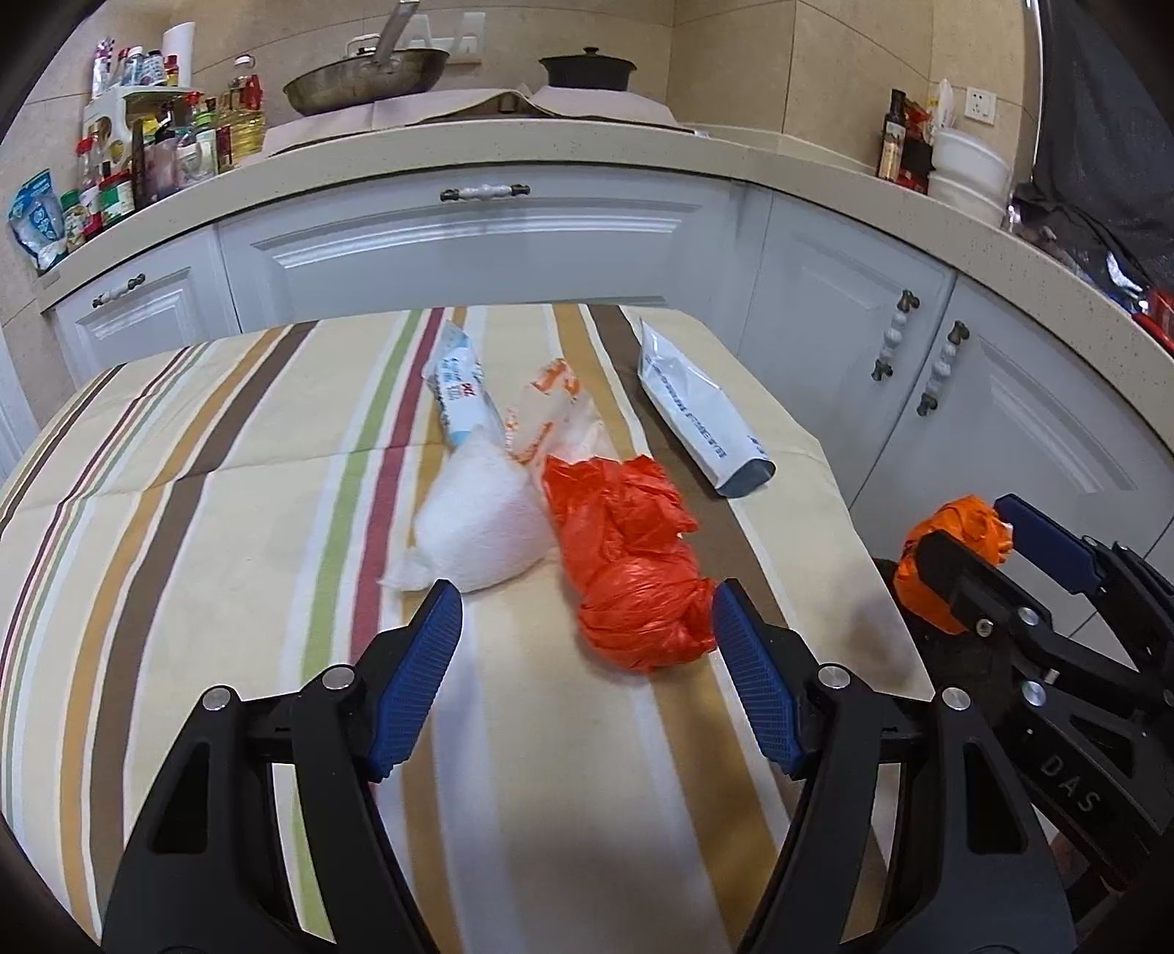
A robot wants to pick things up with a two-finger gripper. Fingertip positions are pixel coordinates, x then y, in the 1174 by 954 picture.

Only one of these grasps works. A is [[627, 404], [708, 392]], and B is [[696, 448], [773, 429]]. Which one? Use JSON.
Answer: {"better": "A", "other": "finger_hits_object"}

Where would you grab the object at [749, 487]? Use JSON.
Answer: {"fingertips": [[616, 415], [756, 430]]}

